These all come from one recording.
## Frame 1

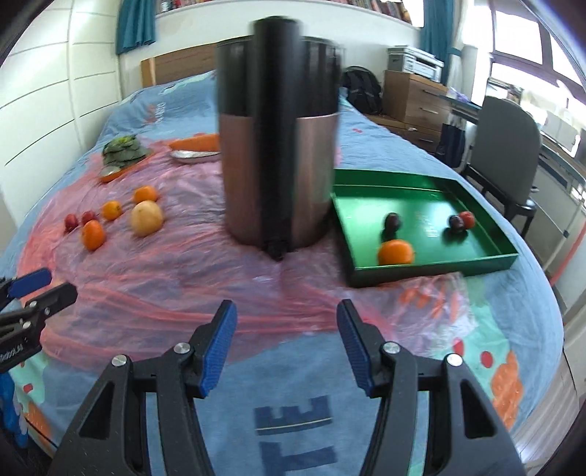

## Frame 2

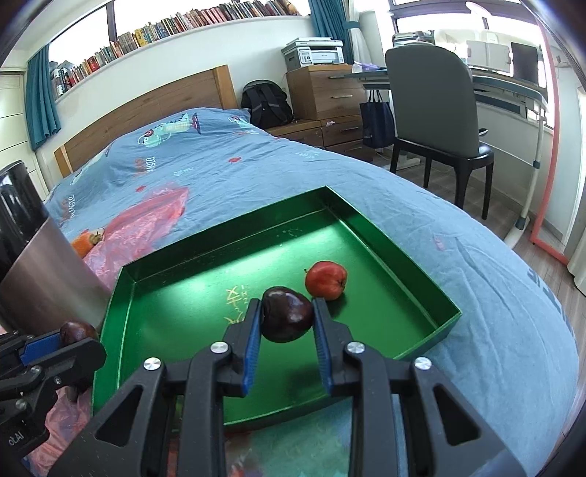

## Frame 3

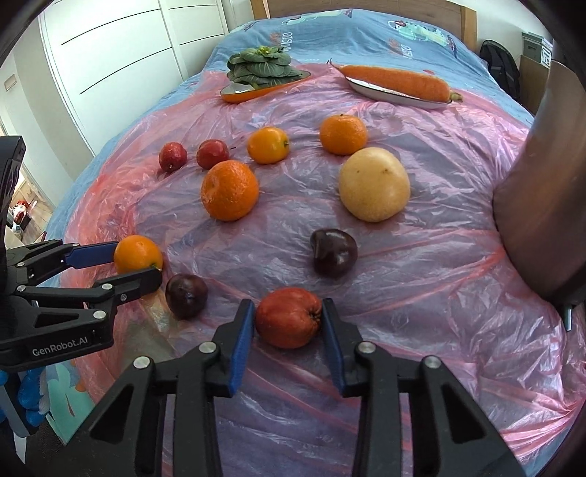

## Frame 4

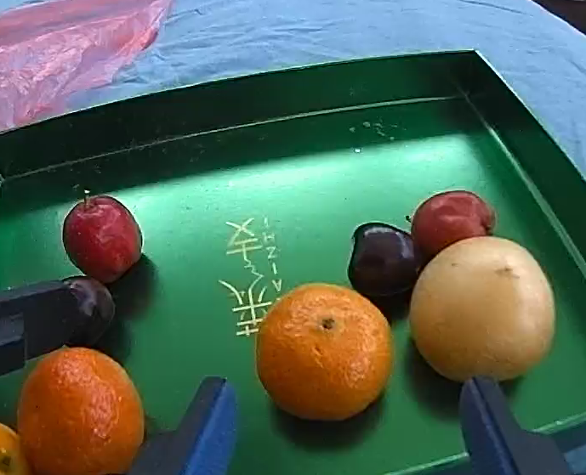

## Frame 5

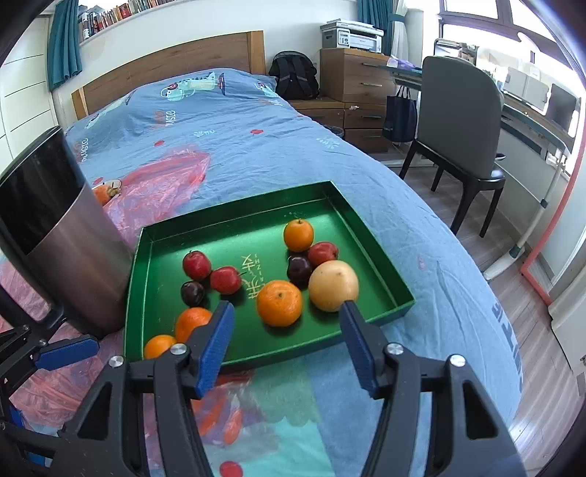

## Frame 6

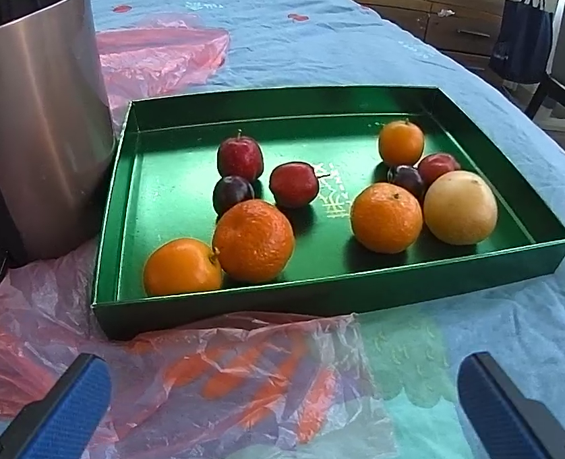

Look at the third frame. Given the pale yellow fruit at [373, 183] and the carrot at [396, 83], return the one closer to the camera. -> The pale yellow fruit
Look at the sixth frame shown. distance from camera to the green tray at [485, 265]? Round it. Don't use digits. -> Nine inches
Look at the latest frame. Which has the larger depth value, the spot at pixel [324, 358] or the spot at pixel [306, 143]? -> The spot at pixel [306, 143]
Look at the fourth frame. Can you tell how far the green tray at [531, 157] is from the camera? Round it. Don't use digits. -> Nine inches
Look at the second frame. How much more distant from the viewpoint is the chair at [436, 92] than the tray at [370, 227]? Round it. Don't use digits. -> Thirteen inches
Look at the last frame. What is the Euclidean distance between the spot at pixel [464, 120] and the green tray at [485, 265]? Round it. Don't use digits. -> Seven inches
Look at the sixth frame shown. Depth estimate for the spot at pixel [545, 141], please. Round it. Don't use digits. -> Fifteen inches
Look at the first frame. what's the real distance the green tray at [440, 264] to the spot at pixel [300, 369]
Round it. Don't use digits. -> Seven inches
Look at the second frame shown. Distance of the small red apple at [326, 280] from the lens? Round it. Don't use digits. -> Seven inches
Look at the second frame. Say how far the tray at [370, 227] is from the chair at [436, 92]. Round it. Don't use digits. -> Thirty-two inches
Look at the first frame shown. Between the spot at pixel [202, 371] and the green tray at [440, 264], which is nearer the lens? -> The spot at pixel [202, 371]
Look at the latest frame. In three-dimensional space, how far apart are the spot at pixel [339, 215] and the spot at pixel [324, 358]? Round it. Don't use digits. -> Five inches
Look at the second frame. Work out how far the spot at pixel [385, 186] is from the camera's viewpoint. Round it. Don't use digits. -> Twelve inches
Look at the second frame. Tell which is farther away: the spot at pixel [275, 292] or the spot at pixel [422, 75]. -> The spot at pixel [422, 75]
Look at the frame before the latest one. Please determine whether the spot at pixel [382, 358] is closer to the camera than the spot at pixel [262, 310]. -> Yes
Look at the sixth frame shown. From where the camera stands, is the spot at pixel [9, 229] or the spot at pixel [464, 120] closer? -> The spot at pixel [9, 229]
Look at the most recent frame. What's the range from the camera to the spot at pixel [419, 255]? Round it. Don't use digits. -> Ten inches
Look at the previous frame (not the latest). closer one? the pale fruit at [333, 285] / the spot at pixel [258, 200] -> The pale fruit at [333, 285]
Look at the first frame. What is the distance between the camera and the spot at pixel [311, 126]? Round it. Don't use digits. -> Seven inches
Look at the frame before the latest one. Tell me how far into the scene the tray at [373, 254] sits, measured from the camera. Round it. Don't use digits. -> Ten inches
